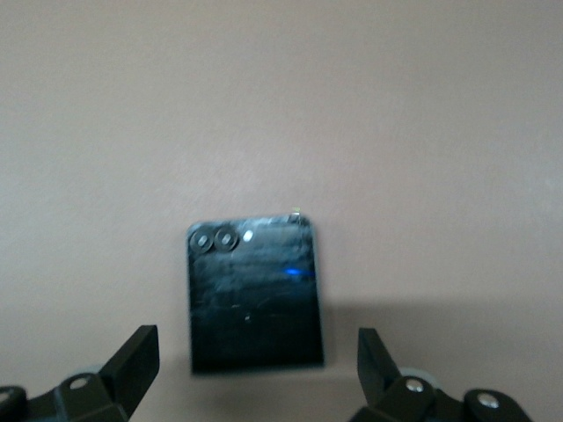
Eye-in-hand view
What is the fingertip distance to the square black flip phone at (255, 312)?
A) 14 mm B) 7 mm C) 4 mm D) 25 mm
D
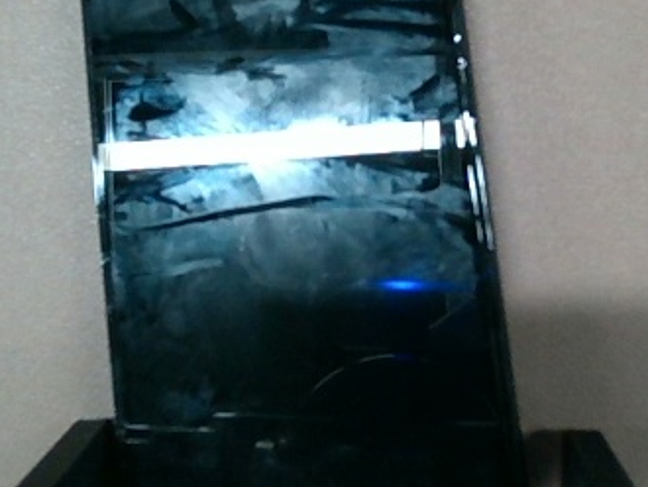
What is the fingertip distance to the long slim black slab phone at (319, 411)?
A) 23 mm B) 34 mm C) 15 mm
B
